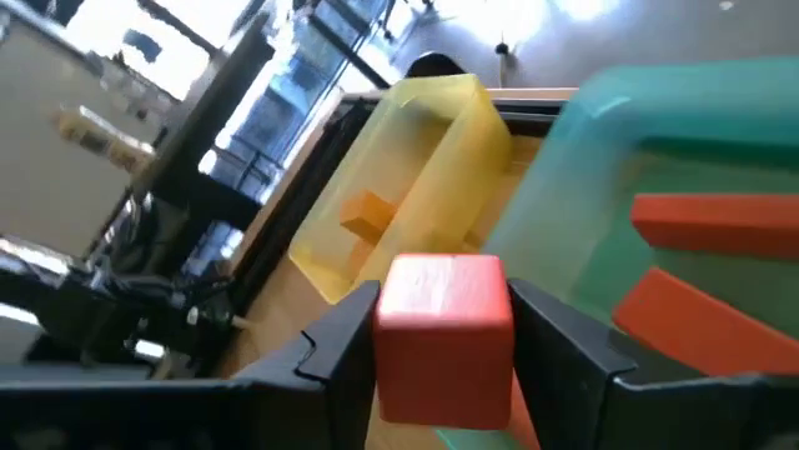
From the fingertips, how far forward (along the gripper axis) is the teal bin at x=676, y=138, in cm?
Roughly 12.5 centimeters
How far from the tips of my gripper is the red block at x=445, y=331, in cm?
Roughly 2.6 centimeters
Is the gripper currently to the right of the teal bin at x=676, y=138, so that it must move left?
No
In image space from the wrist cam, does the gripper go up or down toward the teal bin at x=676, y=138?
Up
